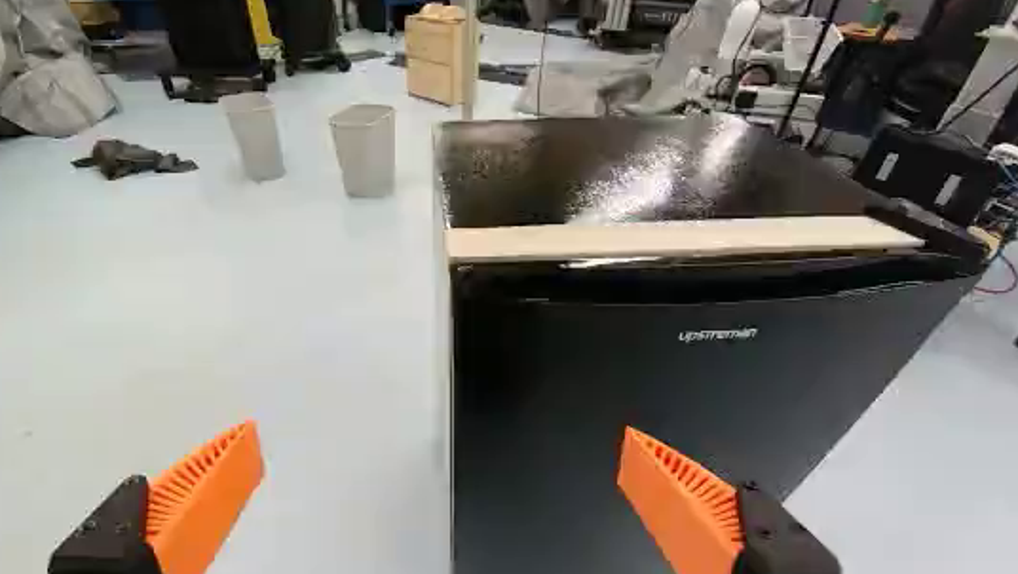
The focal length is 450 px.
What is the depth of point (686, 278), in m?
0.379
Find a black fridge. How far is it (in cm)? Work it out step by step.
Location: (551, 430)
Endpoints: (447, 374), (912, 357)
Size in the image = √((912 - 447)² + (374 - 357)²) = 465 px
Actual size ≈ 46.5 cm
Distance from the camera = focal length × actual size / size in the image = 450 × 46.5 / 465 = 45.0 cm
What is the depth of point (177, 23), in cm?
351.3
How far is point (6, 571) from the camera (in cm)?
94.1
